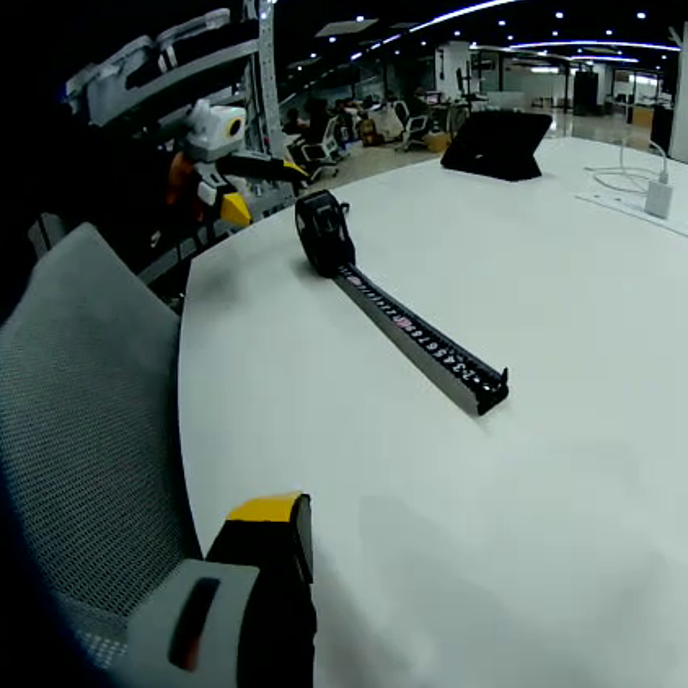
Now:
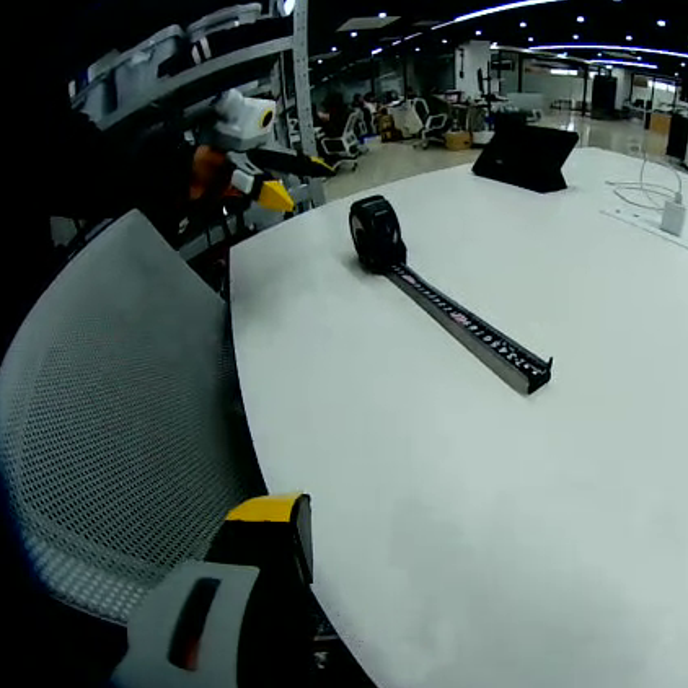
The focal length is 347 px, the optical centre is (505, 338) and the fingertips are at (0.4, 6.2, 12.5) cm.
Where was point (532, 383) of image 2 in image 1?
[483, 401]
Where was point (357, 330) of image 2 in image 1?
[295, 340]
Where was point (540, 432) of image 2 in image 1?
[493, 455]
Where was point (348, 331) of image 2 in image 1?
[285, 342]
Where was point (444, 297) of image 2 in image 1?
[388, 299]
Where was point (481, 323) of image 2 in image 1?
[427, 328]
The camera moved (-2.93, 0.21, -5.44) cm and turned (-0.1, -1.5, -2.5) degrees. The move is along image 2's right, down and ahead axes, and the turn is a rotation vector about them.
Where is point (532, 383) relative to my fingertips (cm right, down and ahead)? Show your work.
Same point in image 1: (483, 401)
Lens distortion: small
With the camera's turn undone = (483, 401) rotated by (0.1, 1.5, 2.5) degrees = (489, 399)
Parallax in x = 489 − 532 = -43 px
Pixels from centre = 489 − 505 = -16 px
Depth = (focal length × move right − pixels from centre × move ahead) / parallax = (347 × (-2.93) − (-16) × (-5.44)) / (-43) = (-1016.71 − 87.04) / (-43) = -1103.75 / (-43) = 25.7 cm
Right of the camera = (x − centre x) × depth / focal length = (532 − 505) × 25.7 / 347 = 2.0 cm
Down from the camera = (y − centre y) × depth / focal length = (383 − 338) × 25.7 / 347 = 3.3 cm
Offset = (right, down, depth) − fingertips = (2.0, 3.3, 25.7) − (0.4, 6.2, 12.5) = (1.6, -2.9, 13.2) cm
Would the fingertips close on that exact spot? no
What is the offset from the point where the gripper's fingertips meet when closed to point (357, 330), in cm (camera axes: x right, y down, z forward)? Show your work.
Same point in image 1: (295, 340)
Lens distortion: too large to triangulate
Estimated depth ≈ 31.8 cm
Right of the camera ≈ -14.5 cm
Down from the camera ≈ -0.8 cm
Offset = (right, down, depth) − fingertips = (-14.5, -0.8, 31.8) − (0.4, 6.2, 12.5) = (-14.9, -7.0, 19.3) cm
Would the fingertips close on that exact spot? no
